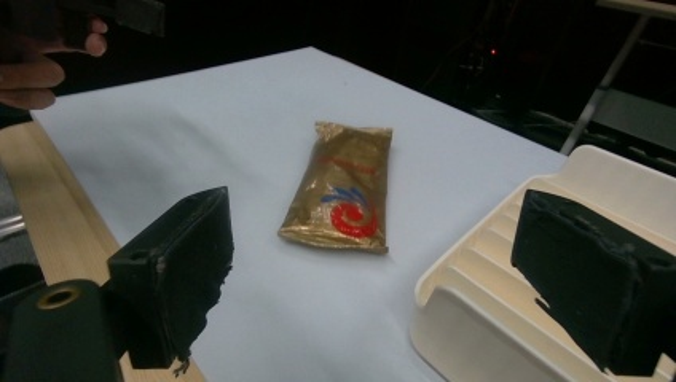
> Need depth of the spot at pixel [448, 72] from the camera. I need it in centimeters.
That's 162.4cm.
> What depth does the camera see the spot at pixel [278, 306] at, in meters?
0.262m, roughly.
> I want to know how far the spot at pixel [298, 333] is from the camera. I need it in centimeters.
Somewhere near 24.6cm.
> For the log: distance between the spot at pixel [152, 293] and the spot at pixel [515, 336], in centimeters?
Roughly 16.2cm in a straight line.
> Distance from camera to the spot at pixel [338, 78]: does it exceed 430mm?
Yes
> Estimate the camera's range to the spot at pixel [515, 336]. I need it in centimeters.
I'd estimate 16.1cm.
